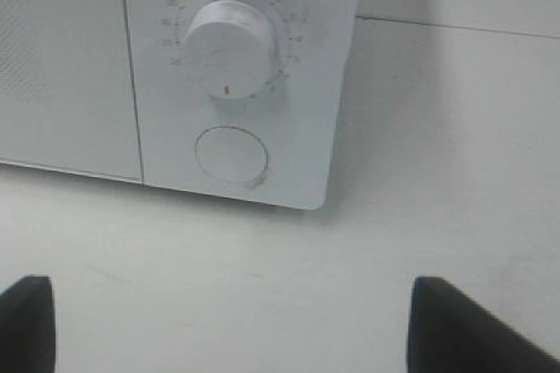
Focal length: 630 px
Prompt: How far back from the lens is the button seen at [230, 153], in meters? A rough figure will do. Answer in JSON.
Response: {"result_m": 0.30}

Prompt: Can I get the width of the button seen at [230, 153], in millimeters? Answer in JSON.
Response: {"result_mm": 36}

